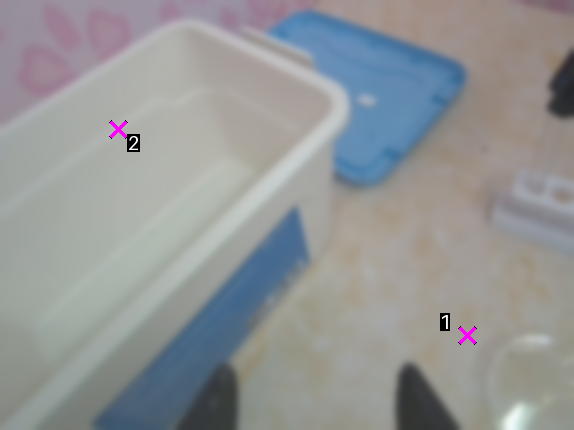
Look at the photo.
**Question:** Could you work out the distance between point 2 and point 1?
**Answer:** around 37.6 cm

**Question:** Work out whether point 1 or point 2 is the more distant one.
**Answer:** point 2

